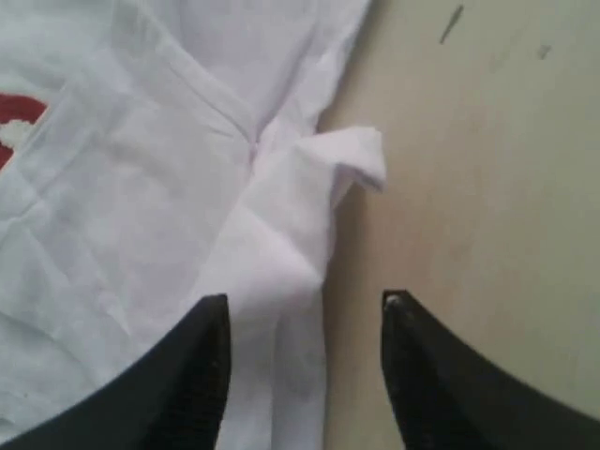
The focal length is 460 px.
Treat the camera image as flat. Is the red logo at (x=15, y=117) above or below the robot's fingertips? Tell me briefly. In the camera image, the red logo at (x=15, y=117) is above the robot's fingertips.
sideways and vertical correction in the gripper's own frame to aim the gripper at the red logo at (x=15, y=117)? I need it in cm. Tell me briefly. Move 14.2 cm to the left and 3.1 cm up.
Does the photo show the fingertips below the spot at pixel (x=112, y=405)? No.
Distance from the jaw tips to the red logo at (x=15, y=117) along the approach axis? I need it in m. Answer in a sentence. Depth-wise, along the approach, the red logo at (x=15, y=117) lies in front of the fingers by 0.131 m.
